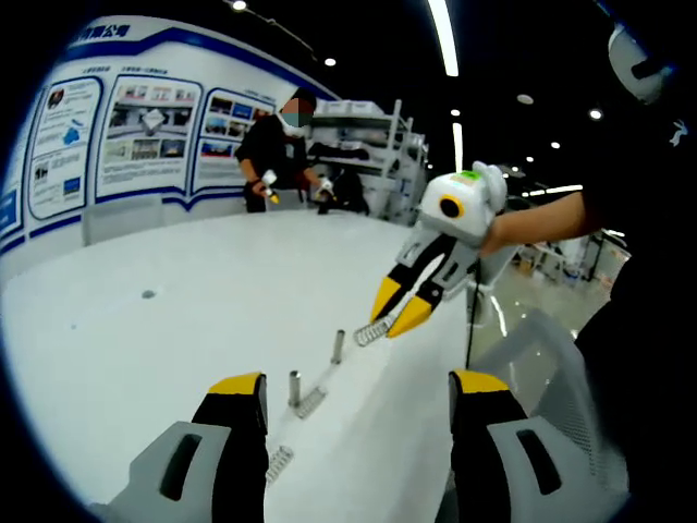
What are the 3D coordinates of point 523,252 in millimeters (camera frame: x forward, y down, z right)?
(4181, -328, 3778)

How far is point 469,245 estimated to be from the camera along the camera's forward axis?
0.737ft

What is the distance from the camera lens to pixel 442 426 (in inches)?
9.10

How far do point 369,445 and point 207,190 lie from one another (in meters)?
2.461

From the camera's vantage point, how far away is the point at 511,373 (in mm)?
249

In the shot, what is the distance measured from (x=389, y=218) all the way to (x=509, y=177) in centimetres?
323.7

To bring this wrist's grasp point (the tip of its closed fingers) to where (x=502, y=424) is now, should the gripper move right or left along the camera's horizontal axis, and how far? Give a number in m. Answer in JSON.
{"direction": "right", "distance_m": 0.048}

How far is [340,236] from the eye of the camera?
1.035 meters

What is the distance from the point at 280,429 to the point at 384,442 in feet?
0.391

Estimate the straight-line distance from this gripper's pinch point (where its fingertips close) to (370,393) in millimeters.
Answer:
198

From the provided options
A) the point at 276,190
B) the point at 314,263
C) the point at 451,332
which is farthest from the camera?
the point at 276,190

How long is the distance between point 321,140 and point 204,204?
1.985 m

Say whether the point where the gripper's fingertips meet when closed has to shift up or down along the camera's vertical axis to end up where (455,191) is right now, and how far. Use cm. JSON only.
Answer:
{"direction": "up", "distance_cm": 12.9}

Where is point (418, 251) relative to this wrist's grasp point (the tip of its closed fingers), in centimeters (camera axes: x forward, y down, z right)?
(12.6, -7.5, 6.5)

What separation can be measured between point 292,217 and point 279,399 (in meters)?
1.172

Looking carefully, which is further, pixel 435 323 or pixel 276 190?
pixel 276 190

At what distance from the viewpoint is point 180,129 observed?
132.7cm

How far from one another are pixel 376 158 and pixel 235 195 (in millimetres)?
1621

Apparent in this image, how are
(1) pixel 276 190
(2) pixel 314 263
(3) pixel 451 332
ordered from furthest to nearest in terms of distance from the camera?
(1) pixel 276 190 > (2) pixel 314 263 > (3) pixel 451 332

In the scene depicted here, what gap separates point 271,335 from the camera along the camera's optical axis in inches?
13.92

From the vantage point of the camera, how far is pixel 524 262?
12.879 feet

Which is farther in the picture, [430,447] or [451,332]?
[451,332]

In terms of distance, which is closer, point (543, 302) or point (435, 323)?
point (435, 323)

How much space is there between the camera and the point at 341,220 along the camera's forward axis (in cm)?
142.9

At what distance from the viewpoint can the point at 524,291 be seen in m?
2.763

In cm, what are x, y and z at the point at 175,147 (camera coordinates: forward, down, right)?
(138.1, -105.4, -158.0)

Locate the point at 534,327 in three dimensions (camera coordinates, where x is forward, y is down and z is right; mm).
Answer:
(255, 88, 262)
